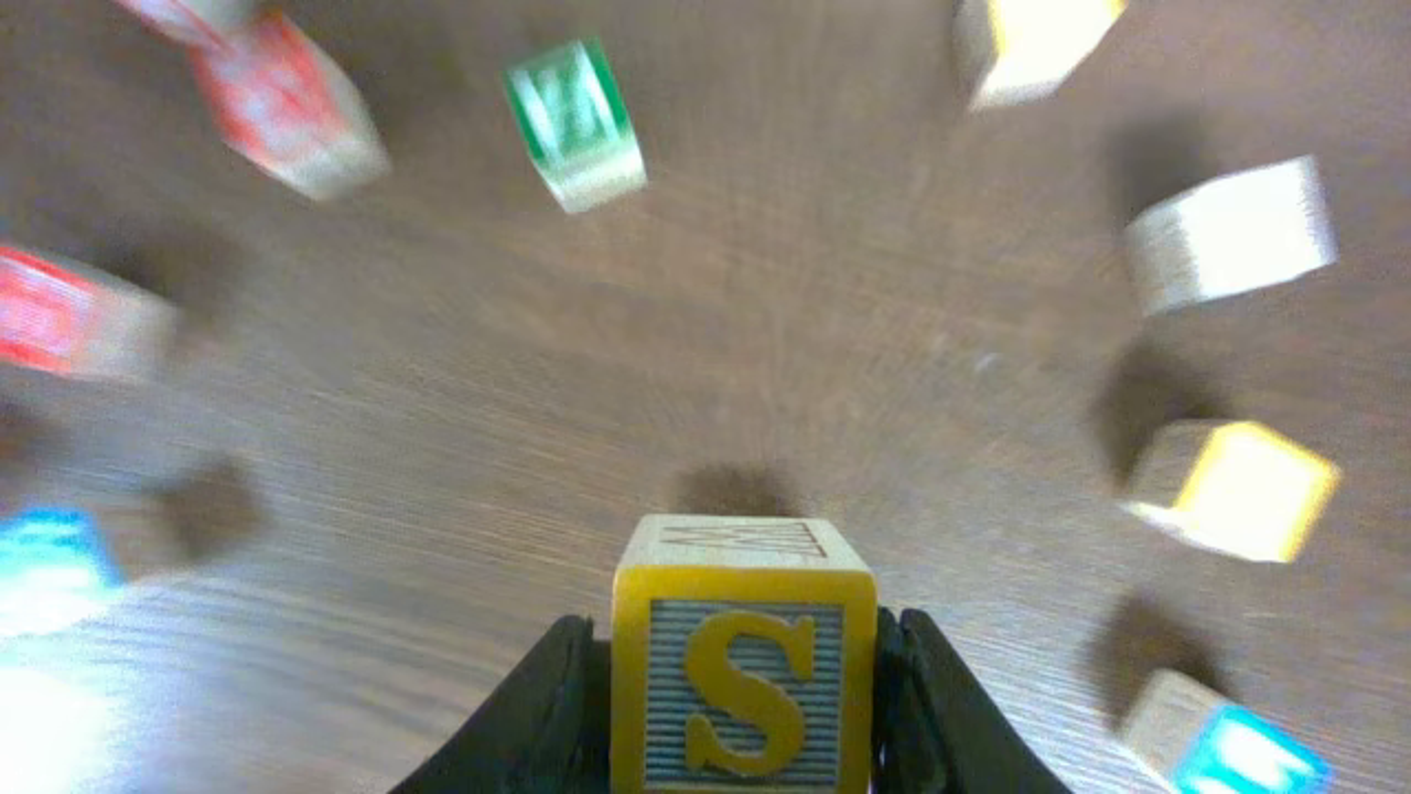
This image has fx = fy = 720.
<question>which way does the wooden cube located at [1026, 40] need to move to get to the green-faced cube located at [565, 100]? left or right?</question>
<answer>left</answer>
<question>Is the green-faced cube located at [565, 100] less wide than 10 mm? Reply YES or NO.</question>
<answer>NO</answer>
